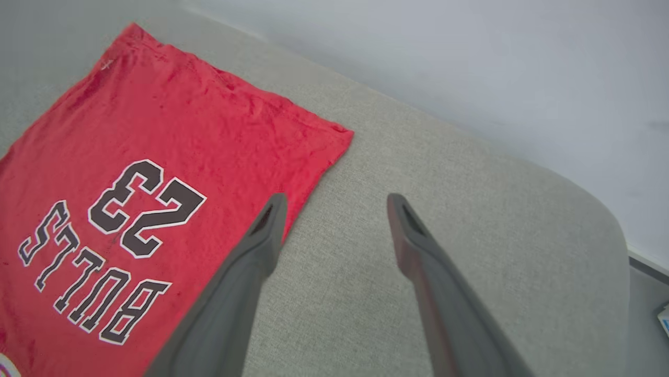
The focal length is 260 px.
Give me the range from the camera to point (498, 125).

It's 48.8 cm away.

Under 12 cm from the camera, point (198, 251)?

no

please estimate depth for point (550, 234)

It's roughly 28.9 cm from the lens.

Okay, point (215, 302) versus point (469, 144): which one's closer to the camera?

That's point (215, 302).

